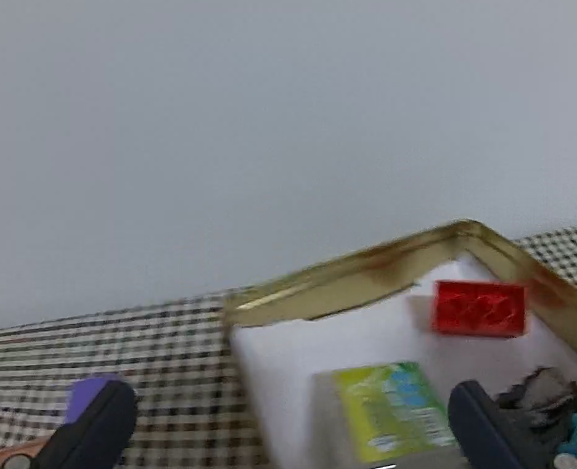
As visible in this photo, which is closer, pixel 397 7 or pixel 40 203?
pixel 397 7

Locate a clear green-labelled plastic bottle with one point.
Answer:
[389, 435]

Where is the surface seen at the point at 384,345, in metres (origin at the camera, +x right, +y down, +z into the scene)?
(0.061, 0.070, 0.228)

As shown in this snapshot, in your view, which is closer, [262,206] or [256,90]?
[256,90]

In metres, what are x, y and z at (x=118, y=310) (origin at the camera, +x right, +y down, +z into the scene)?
(-0.154, 0.066, 0.314)

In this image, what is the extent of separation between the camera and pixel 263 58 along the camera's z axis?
230 millimetres

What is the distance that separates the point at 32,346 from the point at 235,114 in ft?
0.904

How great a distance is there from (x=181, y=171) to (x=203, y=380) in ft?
0.485

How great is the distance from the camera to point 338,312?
24.9 cm

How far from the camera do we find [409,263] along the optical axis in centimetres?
25.3

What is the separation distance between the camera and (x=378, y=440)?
132 mm

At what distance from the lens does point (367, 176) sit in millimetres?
279

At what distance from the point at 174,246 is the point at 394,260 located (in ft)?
0.557

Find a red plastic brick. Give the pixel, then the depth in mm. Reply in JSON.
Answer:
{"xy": [479, 307], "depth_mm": 215}

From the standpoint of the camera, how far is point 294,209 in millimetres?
288

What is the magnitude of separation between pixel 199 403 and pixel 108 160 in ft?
0.601

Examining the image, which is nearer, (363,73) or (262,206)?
(363,73)

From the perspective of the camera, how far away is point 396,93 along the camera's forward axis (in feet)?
0.813

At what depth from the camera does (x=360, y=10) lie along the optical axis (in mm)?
216
